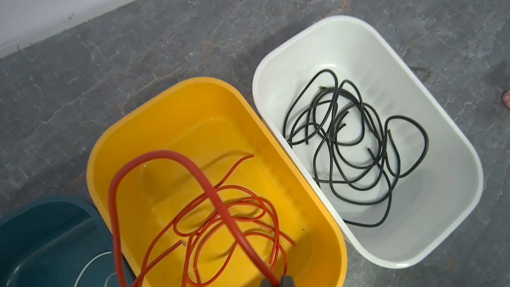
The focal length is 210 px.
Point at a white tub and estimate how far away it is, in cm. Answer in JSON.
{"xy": [438, 194], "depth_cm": 24.6}
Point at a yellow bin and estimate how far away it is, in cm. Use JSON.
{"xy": [198, 120], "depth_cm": 26.2}
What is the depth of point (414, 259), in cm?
19.5
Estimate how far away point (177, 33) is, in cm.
29.9
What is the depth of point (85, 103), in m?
0.273
